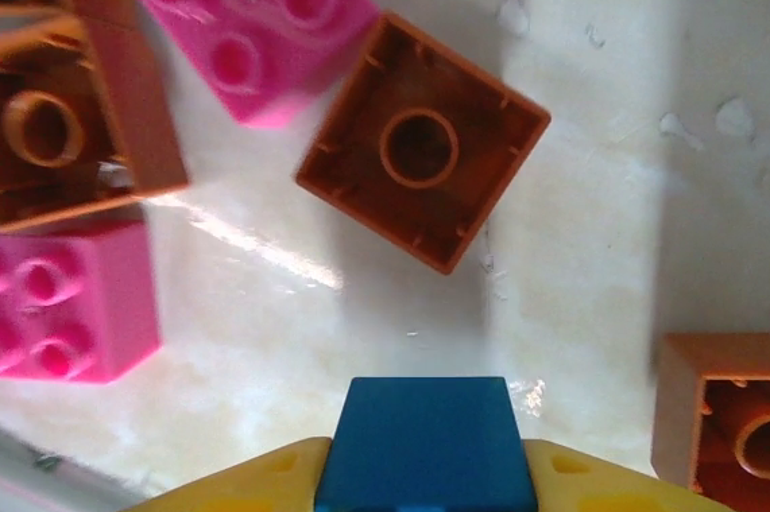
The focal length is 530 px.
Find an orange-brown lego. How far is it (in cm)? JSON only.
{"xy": [422, 142], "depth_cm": 10.1}
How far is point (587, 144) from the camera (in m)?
0.11
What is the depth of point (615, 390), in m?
0.12
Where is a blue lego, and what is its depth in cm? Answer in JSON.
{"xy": [426, 499], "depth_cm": 7.4}
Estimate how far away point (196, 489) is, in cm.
7.2
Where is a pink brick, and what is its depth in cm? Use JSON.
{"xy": [69, 295], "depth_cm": 10.3}
